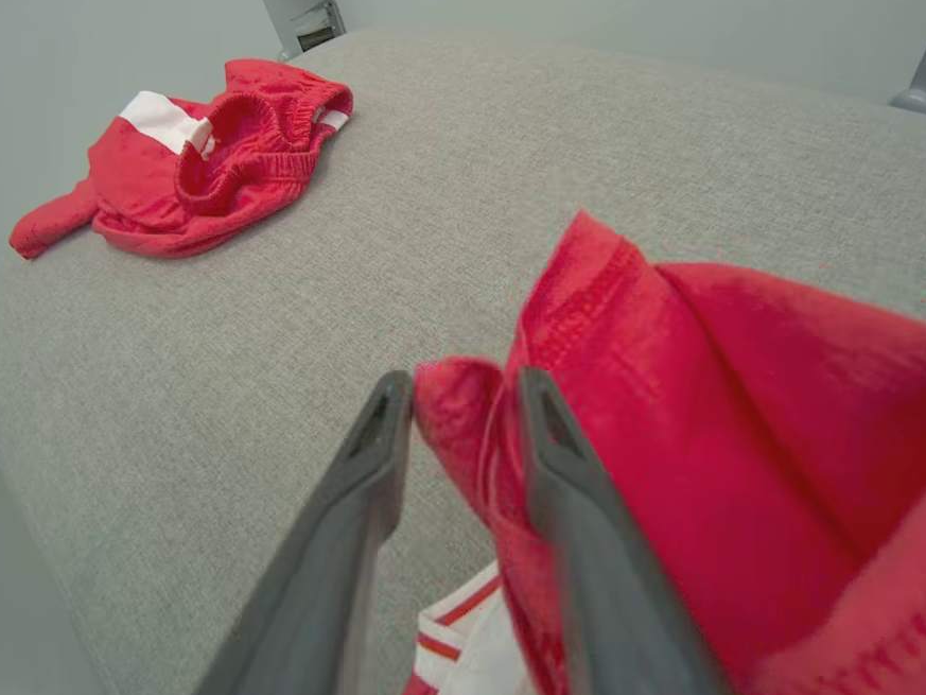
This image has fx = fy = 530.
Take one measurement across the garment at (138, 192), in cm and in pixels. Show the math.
Actual size ≈ 27.6 cm
Edges: (27, 258), (328, 81)
Size in the image = √((328 − 27)² + (258 − 81)²) = 349 px
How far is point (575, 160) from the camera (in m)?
0.306
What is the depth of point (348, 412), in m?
0.239
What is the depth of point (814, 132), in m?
0.288
